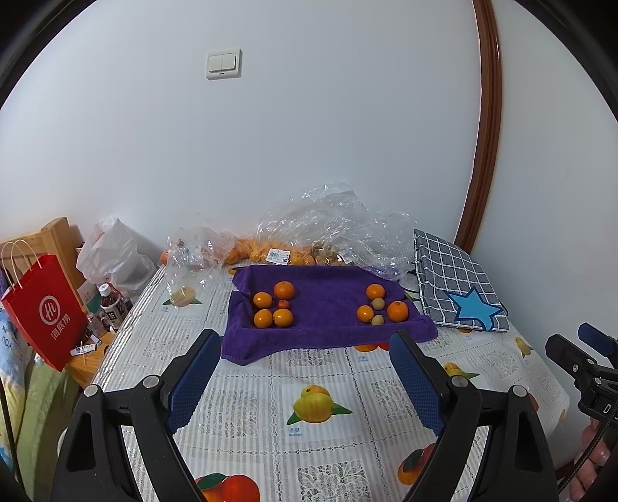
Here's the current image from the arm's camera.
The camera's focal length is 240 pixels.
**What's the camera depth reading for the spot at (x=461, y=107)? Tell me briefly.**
Around 491 millimetres.

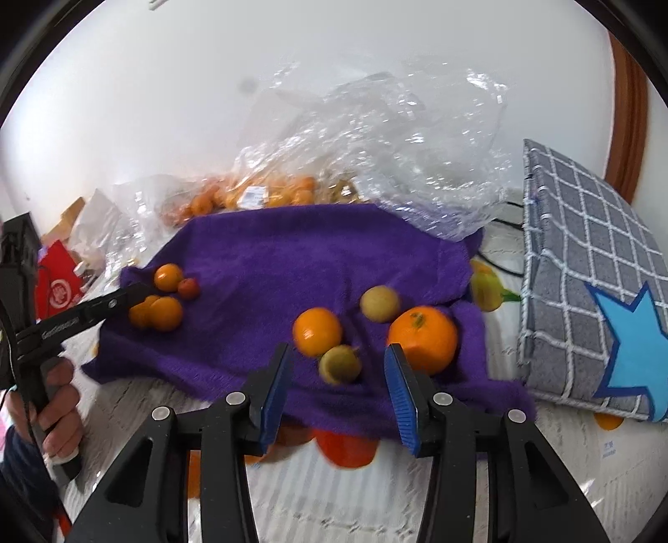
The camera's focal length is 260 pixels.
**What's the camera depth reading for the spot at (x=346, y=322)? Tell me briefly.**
Around 184 millimetres.

